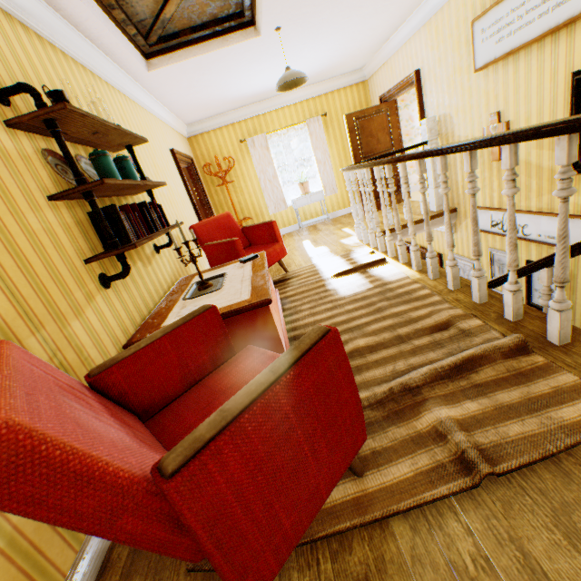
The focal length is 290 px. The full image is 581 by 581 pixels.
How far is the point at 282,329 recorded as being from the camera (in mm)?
2711

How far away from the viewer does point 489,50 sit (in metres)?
3.64

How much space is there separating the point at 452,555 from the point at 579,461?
0.67 meters

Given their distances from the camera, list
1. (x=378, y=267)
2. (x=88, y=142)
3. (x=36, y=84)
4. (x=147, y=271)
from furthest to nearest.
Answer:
(x=378, y=267)
(x=147, y=271)
(x=88, y=142)
(x=36, y=84)

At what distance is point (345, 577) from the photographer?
1.09 meters

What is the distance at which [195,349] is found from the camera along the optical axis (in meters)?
1.58

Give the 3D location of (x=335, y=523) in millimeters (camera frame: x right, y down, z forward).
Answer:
(191, 992, 1237)

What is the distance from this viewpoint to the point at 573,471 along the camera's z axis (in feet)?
3.86

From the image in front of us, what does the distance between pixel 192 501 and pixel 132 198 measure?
310 centimetres

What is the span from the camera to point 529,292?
4.31 metres

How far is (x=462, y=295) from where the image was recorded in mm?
2605

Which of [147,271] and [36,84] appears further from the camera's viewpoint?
[147,271]

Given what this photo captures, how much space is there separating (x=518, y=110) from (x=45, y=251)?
5090 millimetres

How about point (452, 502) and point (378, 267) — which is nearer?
point (452, 502)

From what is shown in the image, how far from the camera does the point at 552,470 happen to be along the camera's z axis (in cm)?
120

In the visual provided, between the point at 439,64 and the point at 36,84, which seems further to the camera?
the point at 439,64

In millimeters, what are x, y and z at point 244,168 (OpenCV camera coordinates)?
(-1184, -3154, 7504)

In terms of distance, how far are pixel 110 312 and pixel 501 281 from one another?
3085mm

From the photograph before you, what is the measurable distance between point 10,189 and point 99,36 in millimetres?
2463

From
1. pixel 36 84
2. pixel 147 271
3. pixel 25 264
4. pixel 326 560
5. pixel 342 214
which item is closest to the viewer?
pixel 326 560

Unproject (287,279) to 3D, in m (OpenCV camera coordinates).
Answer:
(-0.05, -0.17, 4.32)

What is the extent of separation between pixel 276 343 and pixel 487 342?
1.44 m

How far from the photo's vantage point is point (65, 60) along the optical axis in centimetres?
258
